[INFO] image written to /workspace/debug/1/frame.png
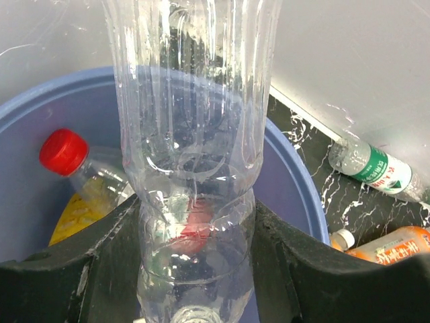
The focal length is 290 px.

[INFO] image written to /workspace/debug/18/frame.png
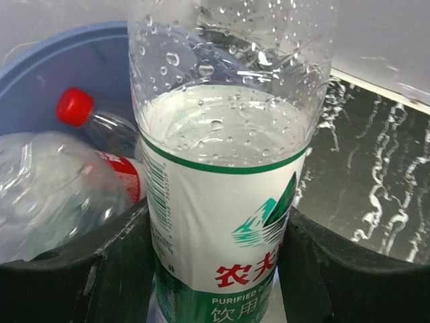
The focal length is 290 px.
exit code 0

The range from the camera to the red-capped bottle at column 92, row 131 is twenty-eight centimetres.
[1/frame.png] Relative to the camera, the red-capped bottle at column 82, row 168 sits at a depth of twenty-one centimetres.
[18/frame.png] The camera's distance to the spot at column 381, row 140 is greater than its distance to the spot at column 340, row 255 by thirty-nine centimetres.
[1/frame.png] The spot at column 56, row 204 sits thirty centimetres from the camera.
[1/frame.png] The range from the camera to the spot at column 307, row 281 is six centimetres.
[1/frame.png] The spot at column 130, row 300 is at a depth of eleven centimetres.
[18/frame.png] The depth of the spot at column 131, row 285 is ten centimetres.
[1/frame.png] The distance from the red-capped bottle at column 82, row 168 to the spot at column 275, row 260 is seventeen centimetres.
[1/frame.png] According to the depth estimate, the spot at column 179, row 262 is twelve centimetres from the camera.
